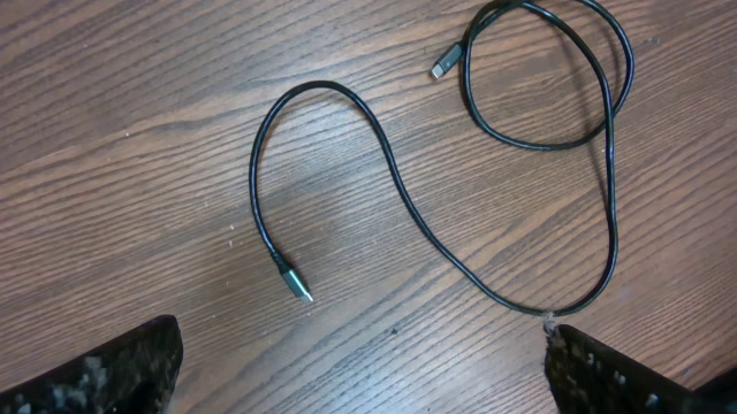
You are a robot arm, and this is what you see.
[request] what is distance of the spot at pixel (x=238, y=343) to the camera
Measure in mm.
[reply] 258
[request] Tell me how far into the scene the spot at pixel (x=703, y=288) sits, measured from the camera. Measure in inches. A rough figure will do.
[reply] 12
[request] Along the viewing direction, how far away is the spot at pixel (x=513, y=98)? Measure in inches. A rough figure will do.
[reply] 11
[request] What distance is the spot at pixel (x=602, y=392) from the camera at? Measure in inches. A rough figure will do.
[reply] 3
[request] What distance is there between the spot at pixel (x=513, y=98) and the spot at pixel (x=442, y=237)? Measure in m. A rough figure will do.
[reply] 0.12
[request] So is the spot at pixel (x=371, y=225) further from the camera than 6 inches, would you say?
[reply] Yes
